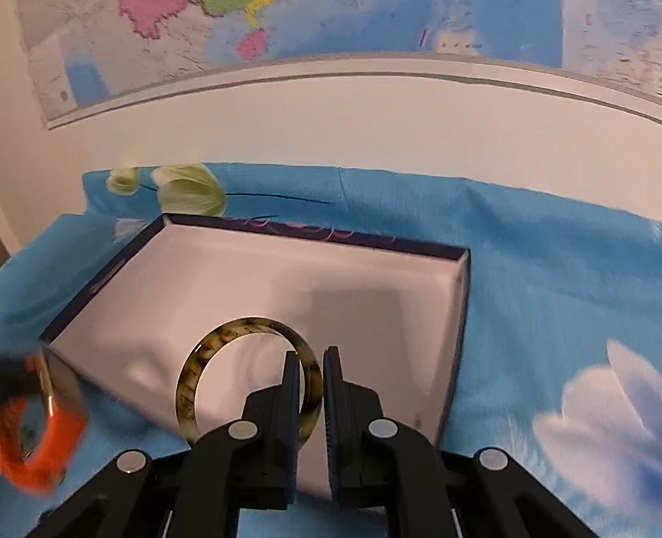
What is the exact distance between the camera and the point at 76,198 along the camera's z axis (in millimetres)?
580

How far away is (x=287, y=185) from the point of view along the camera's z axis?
1.170 ft

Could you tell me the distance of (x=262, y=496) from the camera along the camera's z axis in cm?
6.2

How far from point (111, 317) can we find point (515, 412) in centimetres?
32.0

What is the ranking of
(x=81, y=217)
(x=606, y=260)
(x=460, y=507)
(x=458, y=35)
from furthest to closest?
(x=81, y=217)
(x=606, y=260)
(x=458, y=35)
(x=460, y=507)

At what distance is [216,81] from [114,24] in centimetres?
18.5

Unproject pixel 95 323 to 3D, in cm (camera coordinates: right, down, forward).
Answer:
(-20.6, 4.8, 26.3)

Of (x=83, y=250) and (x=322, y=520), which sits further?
(x=83, y=250)

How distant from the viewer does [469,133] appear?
277 mm

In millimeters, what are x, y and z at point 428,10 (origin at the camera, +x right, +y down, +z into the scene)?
(80, -204, 221)

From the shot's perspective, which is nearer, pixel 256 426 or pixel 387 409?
pixel 256 426

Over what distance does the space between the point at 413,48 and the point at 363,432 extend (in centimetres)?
28.3

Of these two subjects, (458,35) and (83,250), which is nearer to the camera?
(458,35)

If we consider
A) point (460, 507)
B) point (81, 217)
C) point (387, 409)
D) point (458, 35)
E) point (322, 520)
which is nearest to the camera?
point (460, 507)

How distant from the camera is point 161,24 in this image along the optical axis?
29.7cm

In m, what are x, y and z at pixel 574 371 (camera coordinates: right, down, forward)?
(0.161, 0.066, 0.188)

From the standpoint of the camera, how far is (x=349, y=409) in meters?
0.088

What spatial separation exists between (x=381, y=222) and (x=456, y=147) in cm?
9.9

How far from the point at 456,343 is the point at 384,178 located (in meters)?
0.181

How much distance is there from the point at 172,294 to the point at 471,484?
10.95 inches

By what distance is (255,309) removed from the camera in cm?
26.3

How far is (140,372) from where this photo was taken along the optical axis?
0.226 meters

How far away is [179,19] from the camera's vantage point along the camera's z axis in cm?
28.8
